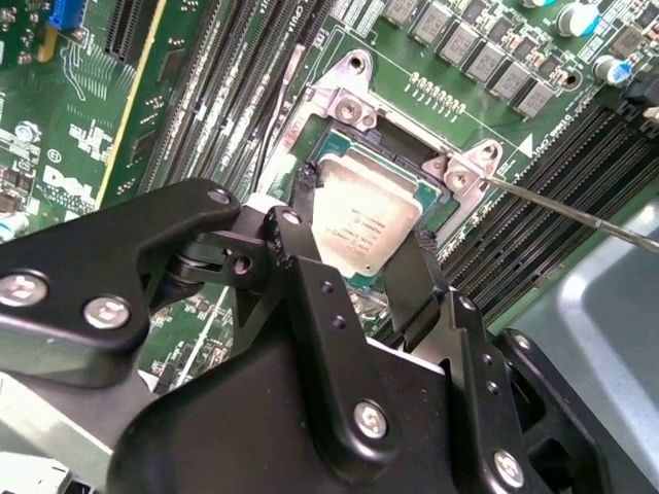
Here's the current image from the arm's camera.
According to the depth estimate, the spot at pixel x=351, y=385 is 2.6 inches from the camera.
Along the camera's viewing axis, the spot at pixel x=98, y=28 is 5.2 inches out.
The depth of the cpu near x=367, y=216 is 6.0 inches.
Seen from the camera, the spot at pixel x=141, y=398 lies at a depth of 2.5 inches.
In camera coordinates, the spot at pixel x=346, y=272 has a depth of 6.6 inches.
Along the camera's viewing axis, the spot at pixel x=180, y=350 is 8.3 inches out.
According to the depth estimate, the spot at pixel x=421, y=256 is 5.5 inches from the camera.
